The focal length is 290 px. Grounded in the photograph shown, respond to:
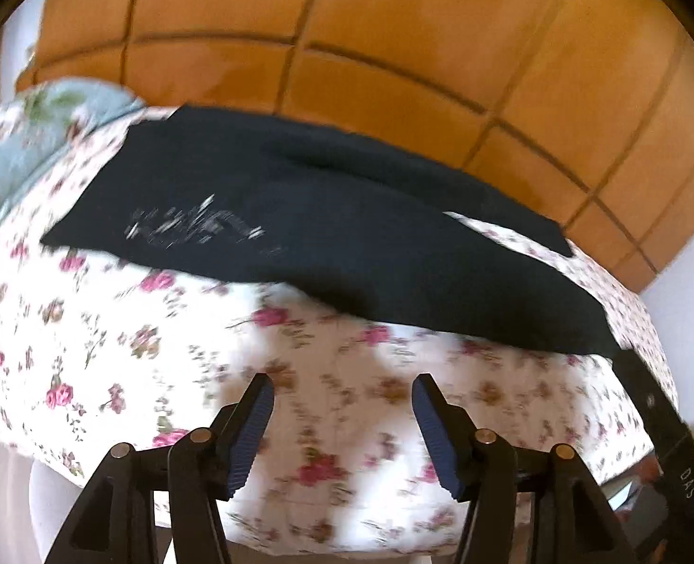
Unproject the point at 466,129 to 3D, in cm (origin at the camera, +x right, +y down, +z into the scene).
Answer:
(23.7, -30.5, 48.4)

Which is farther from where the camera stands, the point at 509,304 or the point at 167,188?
the point at 509,304

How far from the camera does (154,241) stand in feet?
0.681

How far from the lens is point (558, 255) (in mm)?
492

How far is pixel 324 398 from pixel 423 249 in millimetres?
195

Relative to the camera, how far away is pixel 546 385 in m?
0.253

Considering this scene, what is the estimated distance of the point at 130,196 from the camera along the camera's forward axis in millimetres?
227

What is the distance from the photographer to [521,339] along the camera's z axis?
0.281m

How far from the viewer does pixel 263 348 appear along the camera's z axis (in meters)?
0.194

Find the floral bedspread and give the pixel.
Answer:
(89, 330)

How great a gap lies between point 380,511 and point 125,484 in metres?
0.166

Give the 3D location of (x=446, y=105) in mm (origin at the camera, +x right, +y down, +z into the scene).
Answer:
(188, -337, 452)

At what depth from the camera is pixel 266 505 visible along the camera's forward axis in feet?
0.433

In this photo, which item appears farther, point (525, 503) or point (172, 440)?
point (525, 503)

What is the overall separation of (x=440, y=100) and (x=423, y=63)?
0.080m

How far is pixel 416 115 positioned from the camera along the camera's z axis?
18.72 inches

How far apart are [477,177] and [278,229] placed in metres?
0.492

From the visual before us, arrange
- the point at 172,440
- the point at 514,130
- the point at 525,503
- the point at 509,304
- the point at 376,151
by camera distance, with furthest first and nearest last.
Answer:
the point at 514,130, the point at 376,151, the point at 509,304, the point at 525,503, the point at 172,440
